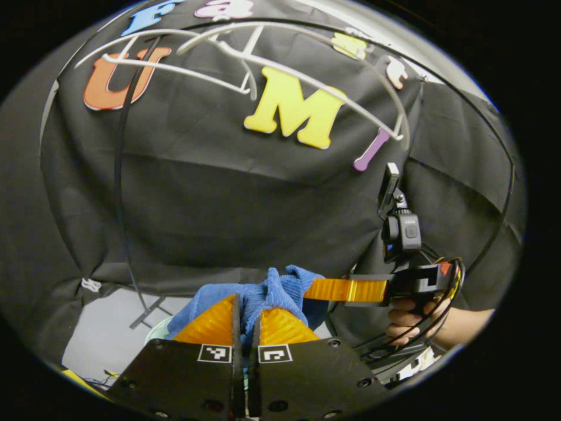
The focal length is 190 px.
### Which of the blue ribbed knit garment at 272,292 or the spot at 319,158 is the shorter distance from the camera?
the blue ribbed knit garment at 272,292

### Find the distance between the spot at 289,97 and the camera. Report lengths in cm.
50.4 cm

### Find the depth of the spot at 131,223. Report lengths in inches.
21.3 in

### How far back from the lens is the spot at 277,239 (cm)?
81.4 cm

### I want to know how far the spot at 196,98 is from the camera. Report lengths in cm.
41.8 cm

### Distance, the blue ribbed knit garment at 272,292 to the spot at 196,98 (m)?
0.583 m

